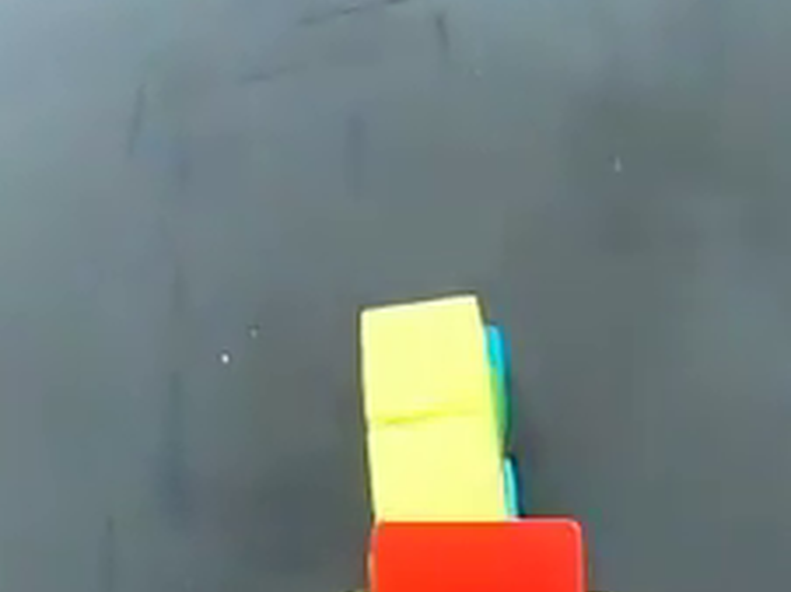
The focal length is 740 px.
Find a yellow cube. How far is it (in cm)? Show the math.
Position in the image: (435, 471)
Opposite edges: (369, 469), (498, 469)
Span in pixels = 498 − 369 = 129 px
True span ≈ 3.1 cm
Depth = focal length × true span ÷ span in pixels = 740 × 3.1 ÷ 129 = 17.8 cm
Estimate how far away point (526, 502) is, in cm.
25.7
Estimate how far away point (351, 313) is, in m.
0.290
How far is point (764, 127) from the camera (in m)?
0.305
